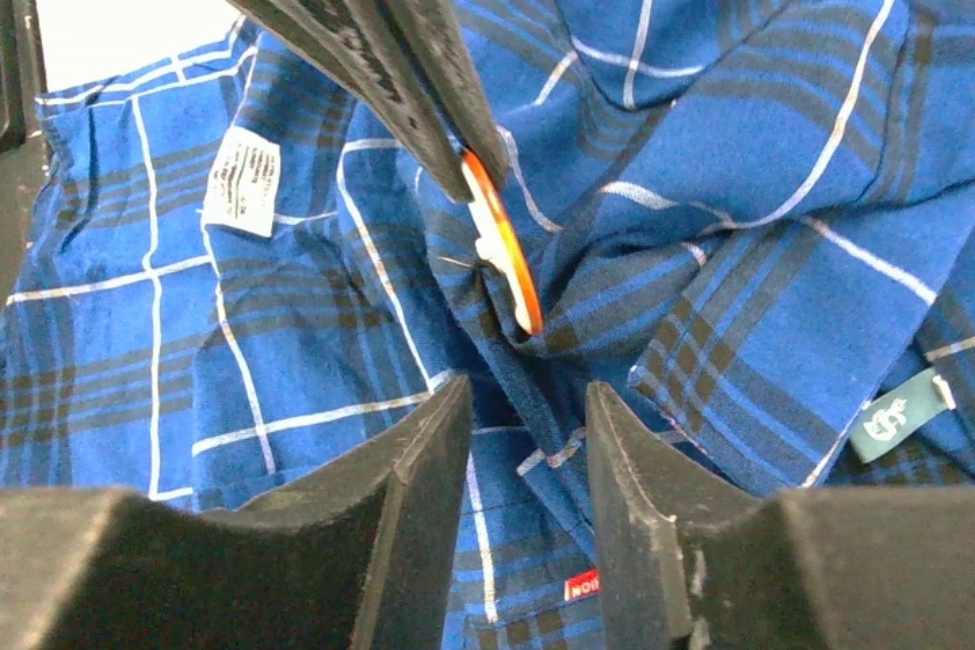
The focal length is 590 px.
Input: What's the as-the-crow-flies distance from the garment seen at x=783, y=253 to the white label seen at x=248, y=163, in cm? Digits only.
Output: 22.2
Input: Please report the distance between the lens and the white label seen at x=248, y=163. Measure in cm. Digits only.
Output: 25.4
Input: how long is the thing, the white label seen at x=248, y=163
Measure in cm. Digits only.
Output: 4.4
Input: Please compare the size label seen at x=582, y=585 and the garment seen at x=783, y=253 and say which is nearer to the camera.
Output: garment
